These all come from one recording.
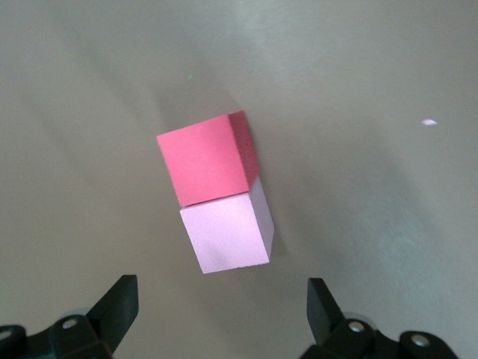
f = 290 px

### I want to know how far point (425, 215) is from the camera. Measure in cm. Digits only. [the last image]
26

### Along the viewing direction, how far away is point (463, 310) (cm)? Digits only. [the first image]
28

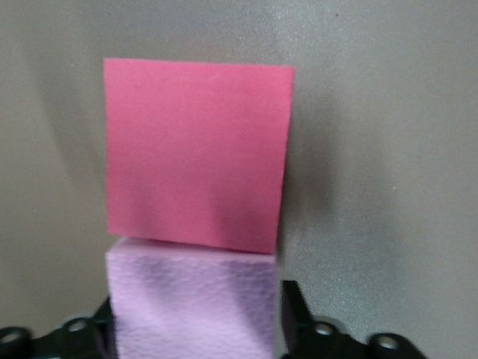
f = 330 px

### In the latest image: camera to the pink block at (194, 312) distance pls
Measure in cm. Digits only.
11

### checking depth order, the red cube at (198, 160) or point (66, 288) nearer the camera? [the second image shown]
red cube at (198, 160)

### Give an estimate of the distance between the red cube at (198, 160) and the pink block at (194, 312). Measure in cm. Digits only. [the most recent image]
5

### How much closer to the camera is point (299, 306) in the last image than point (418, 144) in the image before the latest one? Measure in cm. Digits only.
11

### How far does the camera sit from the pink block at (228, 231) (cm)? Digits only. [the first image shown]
23

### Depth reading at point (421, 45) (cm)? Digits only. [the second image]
14

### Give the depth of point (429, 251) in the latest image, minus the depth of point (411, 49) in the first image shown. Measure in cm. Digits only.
-6

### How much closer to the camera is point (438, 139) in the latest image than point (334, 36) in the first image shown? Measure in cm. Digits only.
8

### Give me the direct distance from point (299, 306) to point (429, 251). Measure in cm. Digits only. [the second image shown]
8

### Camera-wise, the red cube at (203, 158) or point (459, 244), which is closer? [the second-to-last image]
red cube at (203, 158)

